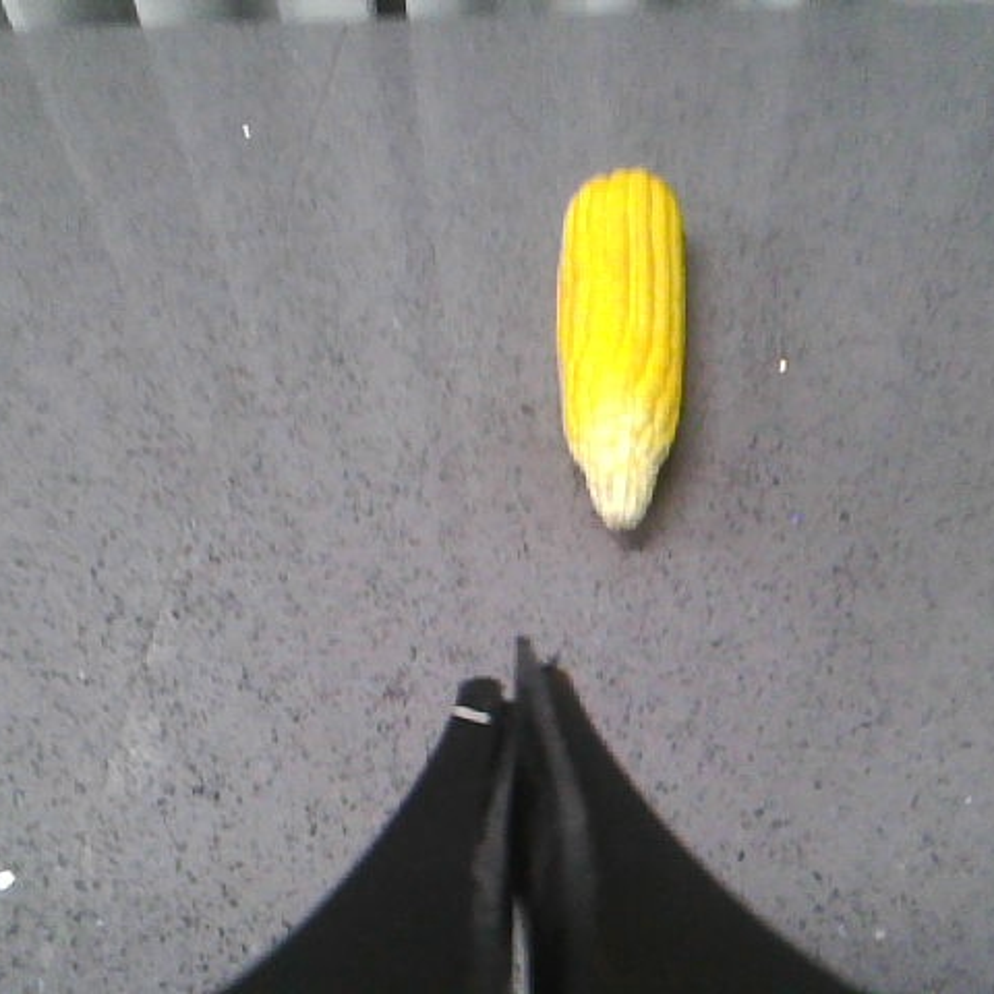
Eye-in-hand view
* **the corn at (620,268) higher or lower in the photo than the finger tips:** higher
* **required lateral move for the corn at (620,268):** right
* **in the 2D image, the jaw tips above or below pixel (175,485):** below
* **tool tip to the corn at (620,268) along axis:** 301 mm
